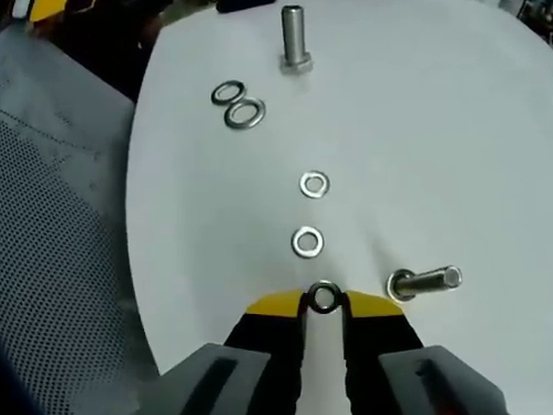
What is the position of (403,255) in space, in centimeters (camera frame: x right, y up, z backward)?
(7.7, -3.1, -12.7)

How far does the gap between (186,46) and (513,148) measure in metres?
0.44

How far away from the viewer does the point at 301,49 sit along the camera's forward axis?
178 millimetres

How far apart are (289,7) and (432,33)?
252 mm

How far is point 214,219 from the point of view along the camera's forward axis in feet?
0.52

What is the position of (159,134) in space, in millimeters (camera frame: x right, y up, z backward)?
(-117, 67, -200)

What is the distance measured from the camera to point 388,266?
0.13 meters

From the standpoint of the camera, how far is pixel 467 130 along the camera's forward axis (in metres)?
0.15

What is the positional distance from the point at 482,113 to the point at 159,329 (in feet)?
1.13

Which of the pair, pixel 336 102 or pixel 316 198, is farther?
pixel 336 102

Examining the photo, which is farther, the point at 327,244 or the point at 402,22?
the point at 402,22

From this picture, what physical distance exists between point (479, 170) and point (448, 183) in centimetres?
4.0

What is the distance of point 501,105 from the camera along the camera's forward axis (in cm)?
15.5

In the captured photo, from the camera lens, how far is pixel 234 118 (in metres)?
0.19

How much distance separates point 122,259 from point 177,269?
0.08 metres

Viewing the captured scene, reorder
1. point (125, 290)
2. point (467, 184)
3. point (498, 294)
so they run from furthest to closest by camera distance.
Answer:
point (125, 290), point (467, 184), point (498, 294)

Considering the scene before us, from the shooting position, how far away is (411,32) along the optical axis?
0.719 feet

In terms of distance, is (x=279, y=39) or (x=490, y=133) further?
(x=279, y=39)

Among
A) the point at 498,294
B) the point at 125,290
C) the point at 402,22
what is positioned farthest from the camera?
the point at 402,22

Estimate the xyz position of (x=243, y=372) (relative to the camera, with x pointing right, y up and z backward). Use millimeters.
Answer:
(-12, -49, -57)

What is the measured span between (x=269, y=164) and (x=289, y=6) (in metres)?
0.14

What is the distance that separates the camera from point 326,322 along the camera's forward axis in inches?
4.80

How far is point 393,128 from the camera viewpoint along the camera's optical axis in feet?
0.53
